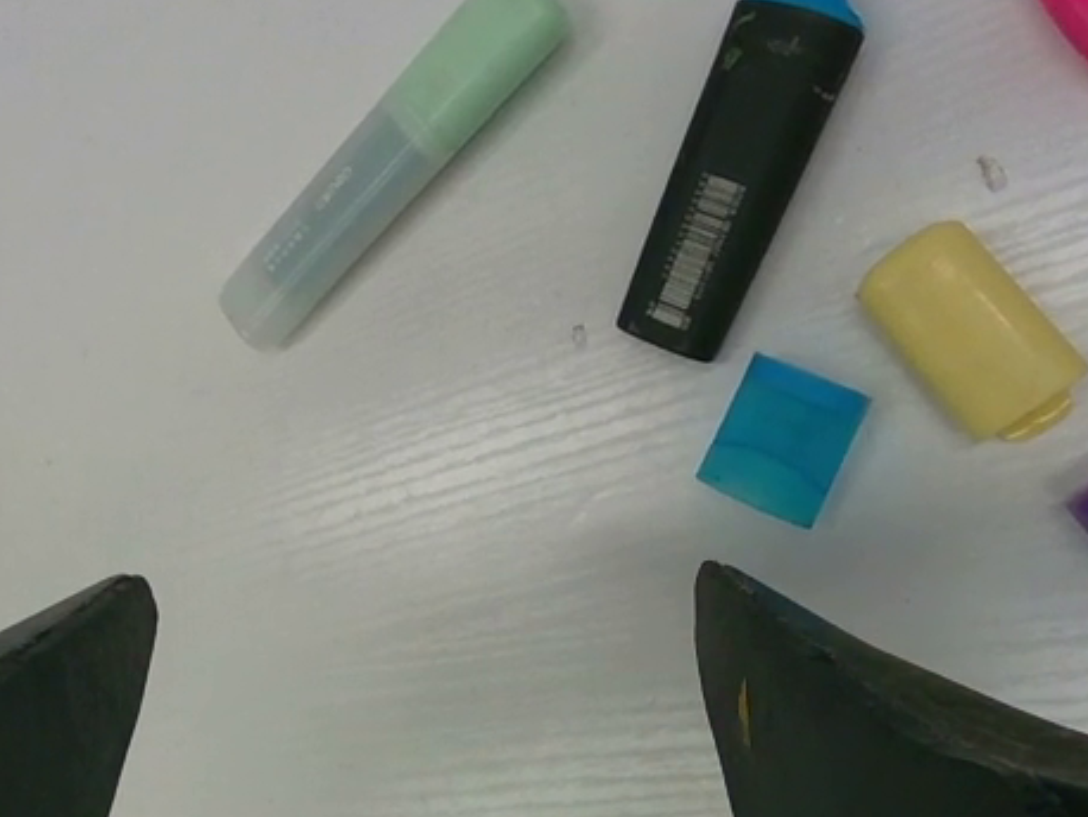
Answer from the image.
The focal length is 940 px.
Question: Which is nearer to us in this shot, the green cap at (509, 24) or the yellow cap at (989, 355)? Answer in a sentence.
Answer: The yellow cap is closest.

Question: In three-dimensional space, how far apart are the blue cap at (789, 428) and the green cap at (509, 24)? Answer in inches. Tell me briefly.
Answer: Looks like 4.4 in.

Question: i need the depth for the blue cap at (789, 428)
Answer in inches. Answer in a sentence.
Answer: The depth is 7.6 in.

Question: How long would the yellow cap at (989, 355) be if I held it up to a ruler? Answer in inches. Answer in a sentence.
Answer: That's around 1.8 in.

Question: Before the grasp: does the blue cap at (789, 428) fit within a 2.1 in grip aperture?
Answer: Yes.

